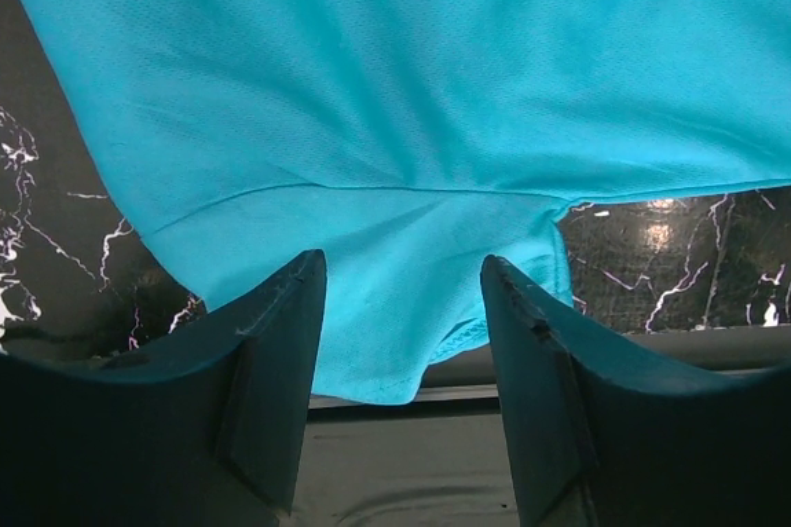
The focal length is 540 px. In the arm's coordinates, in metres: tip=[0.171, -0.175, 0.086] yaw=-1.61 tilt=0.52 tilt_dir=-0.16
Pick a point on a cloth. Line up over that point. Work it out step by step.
Cloth: pixel (383, 66)
Where the gripper would land: (393, 185)
Offset right in the picture ≈ -0.004 m
Offset up in the picture ≈ 0.048 m
Picture right, in the arm's axes = (cos(yaw), sin(yaw)) = (cos(-1.61), sin(-1.61)) = (-0.039, -0.999)
Picture up, in the arm's axes = (-sin(yaw), cos(yaw)) = (0.999, -0.039)
Move = offset right · picture right + offset up · picture up = -0.004 · (-0.039, -0.999) + 0.048 · (0.999, -0.039) = (0.048, 0.002) m
Target = tip + move = (0.171, -0.175) + (0.048, 0.002) = (0.219, -0.173) m
Distance to move = √(0.048² + 0.002²) = 0.048 m
Already lined up (within 0.02 m)? 0.048 ≥ 0.02, so no
